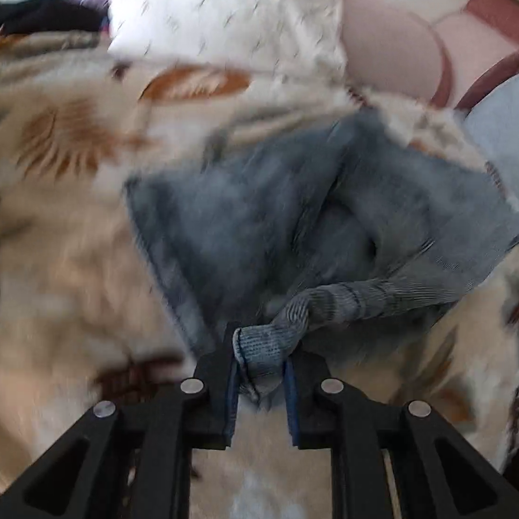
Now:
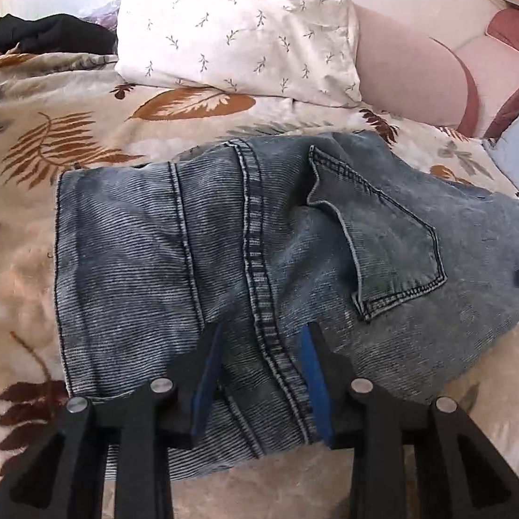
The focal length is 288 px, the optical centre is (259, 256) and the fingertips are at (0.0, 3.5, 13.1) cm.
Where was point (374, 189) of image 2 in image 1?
[378, 173]
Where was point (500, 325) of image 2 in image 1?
[473, 280]
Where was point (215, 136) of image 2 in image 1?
[227, 118]
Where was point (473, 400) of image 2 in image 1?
[454, 338]
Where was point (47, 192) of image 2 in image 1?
[75, 180]
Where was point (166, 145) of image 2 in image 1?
[184, 128]
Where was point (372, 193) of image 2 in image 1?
[377, 177]
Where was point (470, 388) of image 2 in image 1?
[451, 329]
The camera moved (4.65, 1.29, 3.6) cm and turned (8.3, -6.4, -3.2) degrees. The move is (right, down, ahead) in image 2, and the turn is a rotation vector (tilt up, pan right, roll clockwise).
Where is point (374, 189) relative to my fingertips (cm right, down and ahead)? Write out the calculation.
In image 1: (378, 173)
Lens distortion: too large to triangulate
Depth: about 19.8 cm
Right of the camera: about 8.6 cm
Down from the camera: about -4.9 cm
Offset = (right, down, depth) - fingertips = (8.6, -4.9, 19.8) - (0.0, 3.5, 13.1) = (8.6, -8.4, 6.7) cm
Between the fingers? no
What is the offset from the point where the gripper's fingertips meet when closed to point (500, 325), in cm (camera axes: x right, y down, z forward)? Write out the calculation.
In image 1: (473, 280)
Lens distortion: too large to triangulate
Depth: about 16.5 cm
Right of the camera: about 19.4 cm
Down from the camera: about 5.6 cm
Offset = (right, down, depth) - fingertips = (19.4, 5.6, 16.5) - (0.0, 3.5, 13.1) = (19.4, 2.1, 3.4) cm
Between the fingers? no
